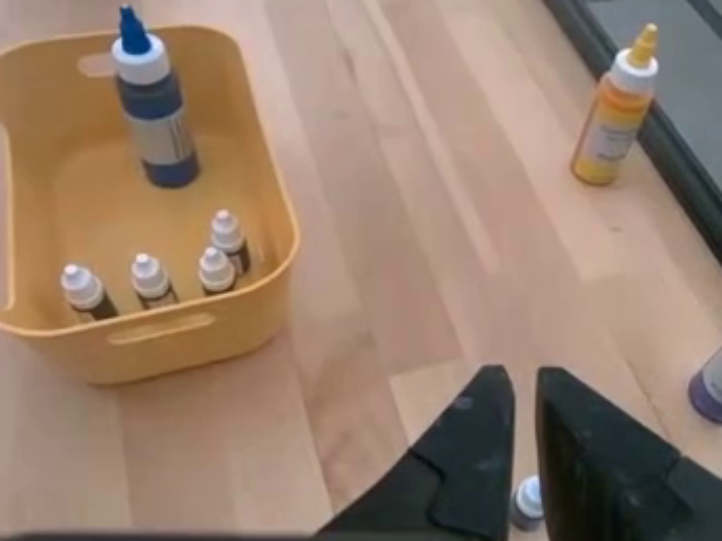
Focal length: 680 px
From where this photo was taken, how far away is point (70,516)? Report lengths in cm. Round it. 34 cm.
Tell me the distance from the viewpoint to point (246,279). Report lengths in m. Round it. 0.42 m.
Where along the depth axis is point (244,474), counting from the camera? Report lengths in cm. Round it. 35 cm.
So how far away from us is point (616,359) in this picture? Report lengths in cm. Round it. 39 cm.
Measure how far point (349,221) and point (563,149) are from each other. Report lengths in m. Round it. 0.17 m.
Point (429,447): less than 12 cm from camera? Yes.
